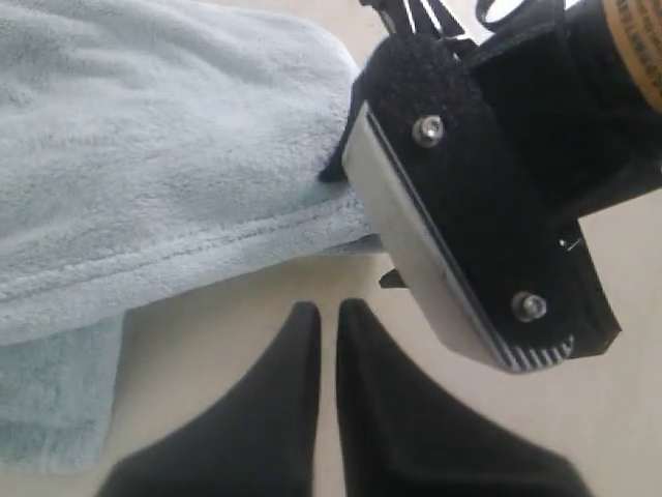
Operator: Which is nearer to the camera, would you say: the point at 94,233 or the point at 437,440? Use a full sentence.
Robot: Of the point at 94,233 and the point at 437,440, the shallower in depth is the point at 437,440.
Operator: Which is nearer to the camera, would you say: the point at 305,371 or the point at 620,410? Use a full sentence.
Robot: Of the point at 305,371 and the point at 620,410, the shallower in depth is the point at 305,371.
Operator: Which is nearer to the camera, would you say: the point at 158,412 or the point at 374,363? Use a full sentence.
Robot: Of the point at 158,412 and the point at 374,363, the shallower in depth is the point at 374,363.
Operator: what depth is the point at 589,33 at
Answer in cm. Use a full sentence.
Robot: The point at 589,33 lies at roughly 11.7 cm from the camera.
Operator: What is the true 3D distance from the point at 305,371 to the point at 589,33? Answer in cm. Use a full sentence.
Robot: In the real scene, the point at 305,371 and the point at 589,33 are separated by 9.8 cm, point to point.
Operator: Give an estimate of the distance between the point at 158,412 and the point at 437,440. Answer in cm. Use a full sentence.
Robot: A string stretched from the point at 158,412 to the point at 437,440 would measure 18.5 cm.
